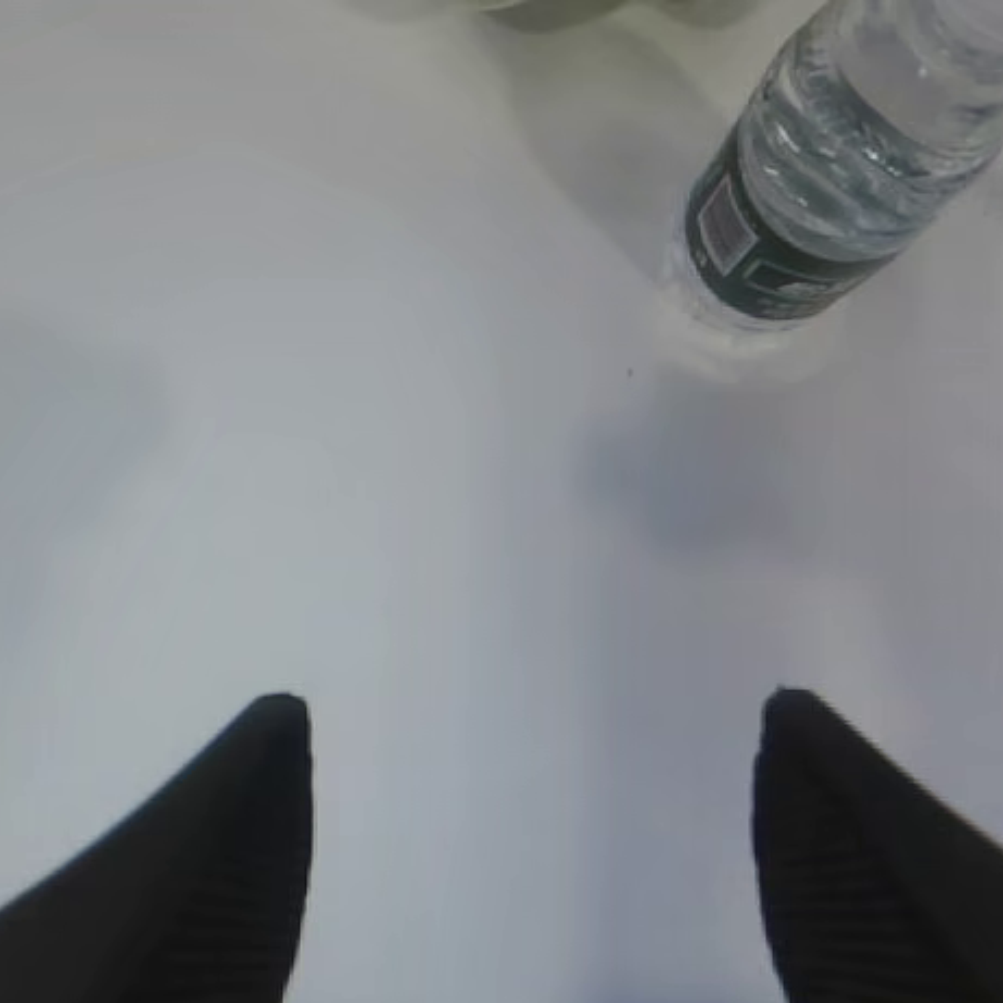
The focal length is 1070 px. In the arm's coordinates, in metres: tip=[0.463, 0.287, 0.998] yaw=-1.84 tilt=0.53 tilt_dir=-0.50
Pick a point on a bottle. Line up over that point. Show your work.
Bottle: pixel (843, 164)
Spot straight below the gripper: (429, 690)
Offset right in the image ≈ 0.092 m
Offset up in the image ≈ 0.131 m
Image right, in the arm's axes = (cos(yaw), sin(yaw)) = (cos(-1.84), sin(-1.84)) = (-0.266, -0.964)
Image up, in the arm's axes = (-sin(yaw), cos(yaw)) = (0.964, -0.266)
Move = offset right * image right + offset up * image up = 0.092 * (-0.266, -0.964) + 0.131 * (0.964, -0.266) = (0.102, -0.124) m
Target = tip + move = (0.463, 0.287) + (0.102, -0.124) = (0.565, 0.163) m
Length of the move = sqrt(0.102^2 + (-0.124)^2) = 0.161 m
Already lined up (within 0.02 m)? 0.161 >= 0.02, so no
